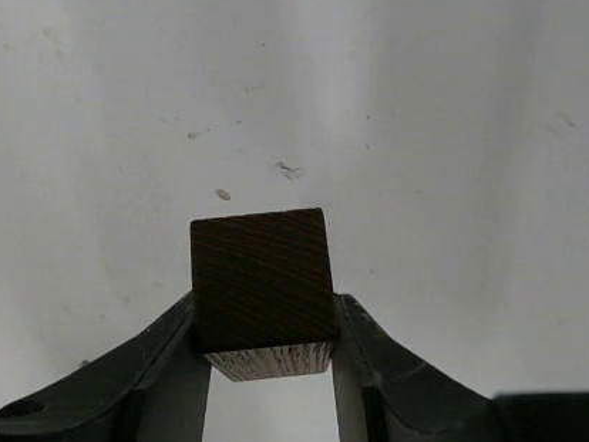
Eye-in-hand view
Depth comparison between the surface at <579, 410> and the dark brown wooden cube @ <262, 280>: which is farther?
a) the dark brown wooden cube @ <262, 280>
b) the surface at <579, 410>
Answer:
a)
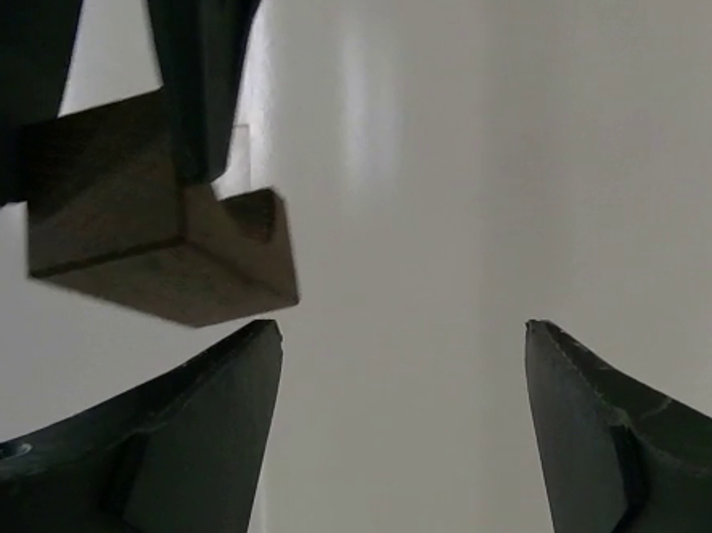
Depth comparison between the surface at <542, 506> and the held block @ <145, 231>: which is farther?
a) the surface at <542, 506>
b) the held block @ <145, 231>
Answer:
a)
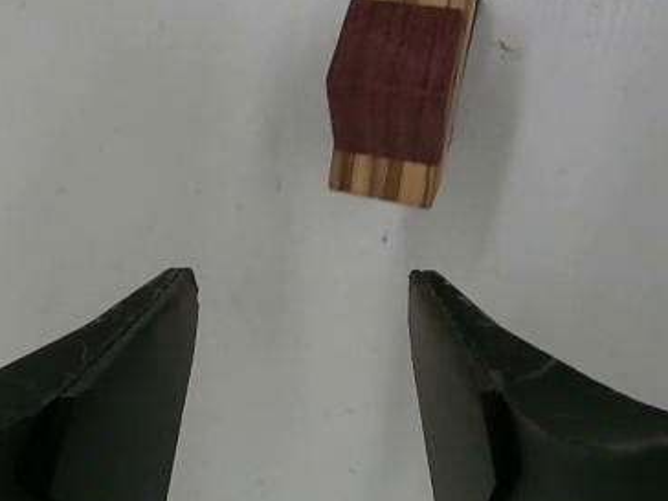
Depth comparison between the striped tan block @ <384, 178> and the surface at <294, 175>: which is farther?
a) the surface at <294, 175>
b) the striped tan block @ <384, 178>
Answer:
a)
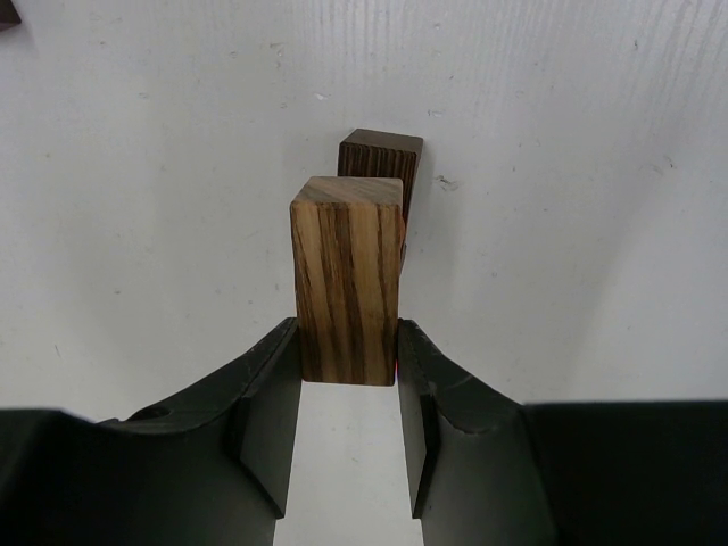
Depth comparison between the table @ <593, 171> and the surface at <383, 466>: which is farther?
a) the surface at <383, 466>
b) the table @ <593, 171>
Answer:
a)
